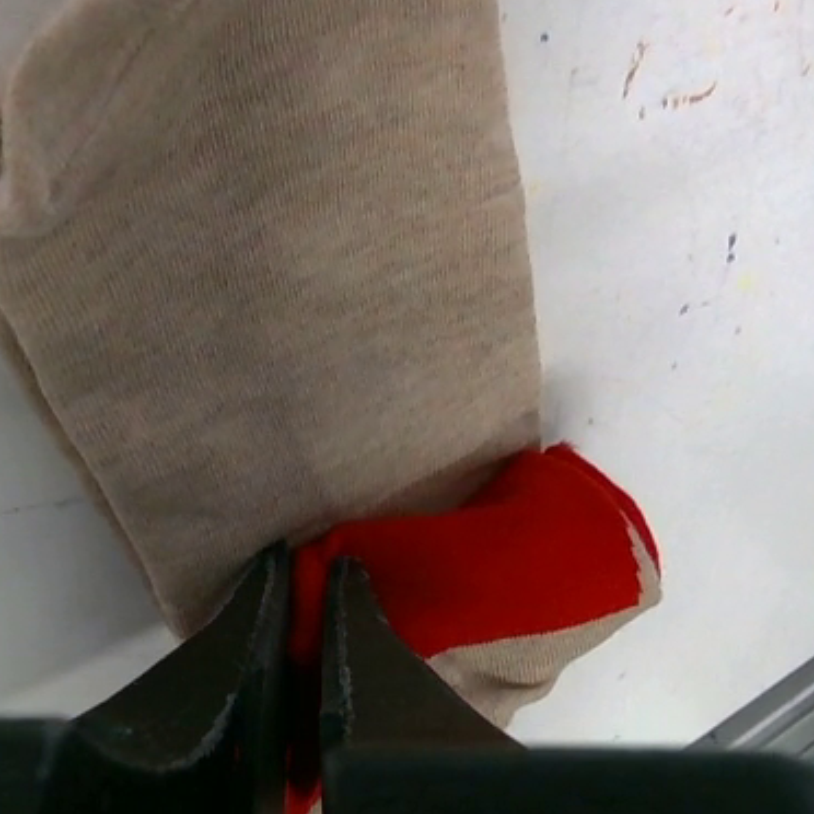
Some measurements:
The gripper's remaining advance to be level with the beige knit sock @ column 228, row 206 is 1.6 cm.
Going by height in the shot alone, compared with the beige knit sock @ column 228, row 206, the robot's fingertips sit lower.
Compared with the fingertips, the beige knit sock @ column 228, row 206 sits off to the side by 1.0 cm to the left.
